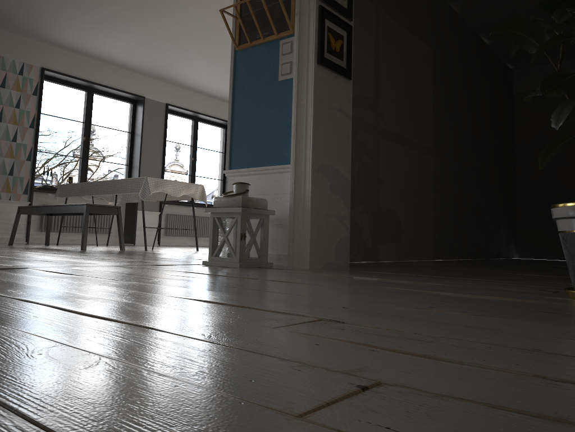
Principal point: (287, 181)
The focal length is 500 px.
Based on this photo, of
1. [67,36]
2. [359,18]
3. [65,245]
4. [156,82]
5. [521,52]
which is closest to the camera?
[521,52]

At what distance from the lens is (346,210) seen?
3.07 m

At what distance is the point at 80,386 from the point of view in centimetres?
50

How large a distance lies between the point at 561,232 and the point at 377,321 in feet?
3.02

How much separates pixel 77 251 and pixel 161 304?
12.5 ft

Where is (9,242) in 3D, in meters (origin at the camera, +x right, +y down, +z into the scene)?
(-3.23, 0.71, 5.78)

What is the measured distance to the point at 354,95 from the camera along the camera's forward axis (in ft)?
13.4

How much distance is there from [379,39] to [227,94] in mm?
5804

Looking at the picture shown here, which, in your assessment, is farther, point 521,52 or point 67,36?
point 67,36

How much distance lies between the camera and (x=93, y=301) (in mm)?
1102

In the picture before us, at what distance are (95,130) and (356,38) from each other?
41245 mm

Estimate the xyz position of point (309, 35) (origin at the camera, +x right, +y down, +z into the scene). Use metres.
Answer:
(0.13, -0.86, 2.92)

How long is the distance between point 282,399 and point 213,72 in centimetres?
848

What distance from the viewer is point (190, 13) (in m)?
6.36

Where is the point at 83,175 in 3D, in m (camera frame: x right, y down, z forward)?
(-3.34, -0.10, 8.14)

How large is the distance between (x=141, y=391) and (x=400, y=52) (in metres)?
4.71

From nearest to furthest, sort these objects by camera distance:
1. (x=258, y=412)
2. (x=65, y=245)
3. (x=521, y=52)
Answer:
(x=258, y=412) < (x=521, y=52) < (x=65, y=245)

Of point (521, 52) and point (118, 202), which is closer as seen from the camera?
point (521, 52)

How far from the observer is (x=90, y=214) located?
18.1ft

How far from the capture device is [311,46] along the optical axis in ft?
9.50

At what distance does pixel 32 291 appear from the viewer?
126 cm

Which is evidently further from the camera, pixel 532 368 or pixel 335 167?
pixel 335 167

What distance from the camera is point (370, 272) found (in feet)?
8.71
